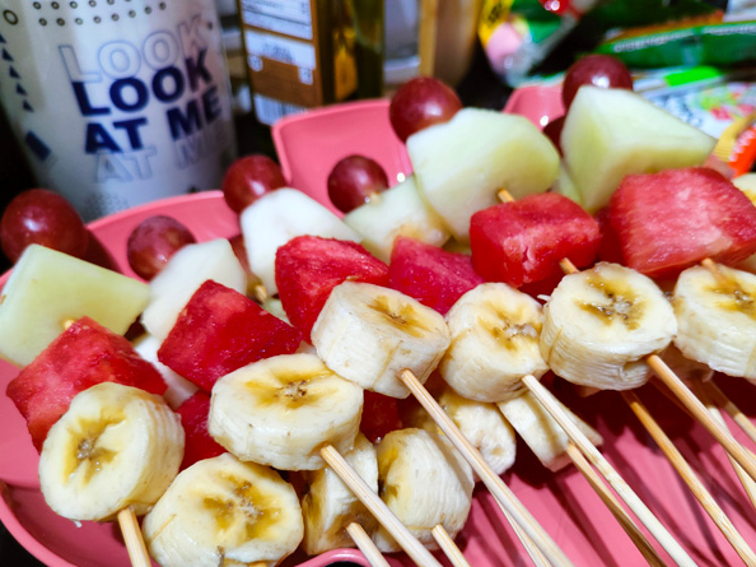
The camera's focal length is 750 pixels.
Tell me the distance between the camera and the pale melon chunk at (59, 302). 17.3 cm
I need to know which of the red grape at (42, 224) and the banana slice at (223, 521) is farther from the camera. The red grape
what's the gap in depth from the spot at (362, 173) to the spot at (378, 115) 3.9 cm
Tell me the distance between the camera and the watermelon chunk at (682, 221). 17.2 cm
Does the spot at (97, 148) fall at a range of less than 40 cm from the camera? Yes
